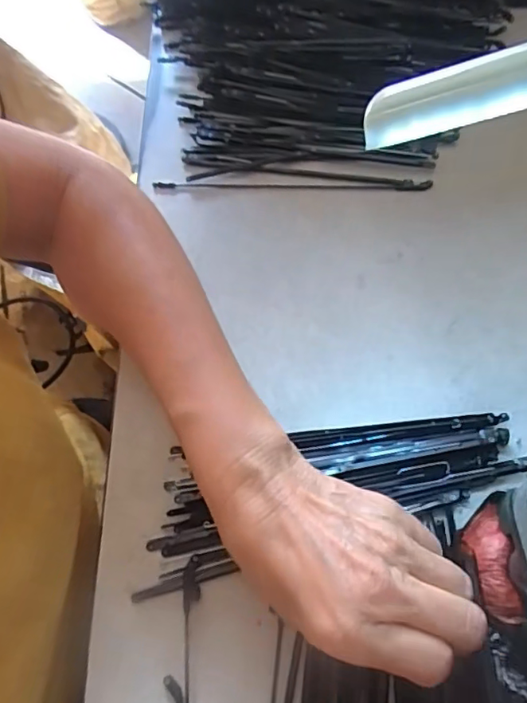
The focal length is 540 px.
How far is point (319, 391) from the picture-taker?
0.333 meters

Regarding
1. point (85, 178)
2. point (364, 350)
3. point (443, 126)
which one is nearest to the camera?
point (443, 126)

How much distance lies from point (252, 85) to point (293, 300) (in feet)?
0.640

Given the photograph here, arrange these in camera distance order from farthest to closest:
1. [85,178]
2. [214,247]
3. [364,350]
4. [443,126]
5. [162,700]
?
[214,247] > [364,350] > [85,178] > [162,700] > [443,126]

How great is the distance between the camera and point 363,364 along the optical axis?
34.5 centimetres

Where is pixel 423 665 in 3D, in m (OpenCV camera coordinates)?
(0.062, 0.122, 0.209)

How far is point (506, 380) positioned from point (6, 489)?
28.5cm

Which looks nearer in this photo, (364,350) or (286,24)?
(364,350)

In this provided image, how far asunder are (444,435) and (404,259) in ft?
0.449

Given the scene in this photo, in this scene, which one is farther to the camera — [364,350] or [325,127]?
[325,127]

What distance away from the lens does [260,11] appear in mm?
453

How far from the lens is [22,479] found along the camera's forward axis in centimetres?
23.9

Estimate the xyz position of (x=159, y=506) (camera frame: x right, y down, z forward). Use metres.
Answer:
(-0.059, 0.088, 0.304)

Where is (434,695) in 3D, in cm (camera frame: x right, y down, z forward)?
(8.2, 16.5, 25.9)

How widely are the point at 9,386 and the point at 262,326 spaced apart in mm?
166

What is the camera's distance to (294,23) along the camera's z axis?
445 mm

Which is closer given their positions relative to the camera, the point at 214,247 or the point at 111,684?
the point at 111,684

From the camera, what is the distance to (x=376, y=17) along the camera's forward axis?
43.7cm

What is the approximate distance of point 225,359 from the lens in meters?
0.279

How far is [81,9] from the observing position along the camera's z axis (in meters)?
1.711

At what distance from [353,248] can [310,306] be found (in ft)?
0.187

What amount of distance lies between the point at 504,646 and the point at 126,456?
0.221m

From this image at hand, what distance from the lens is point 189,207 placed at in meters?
0.402
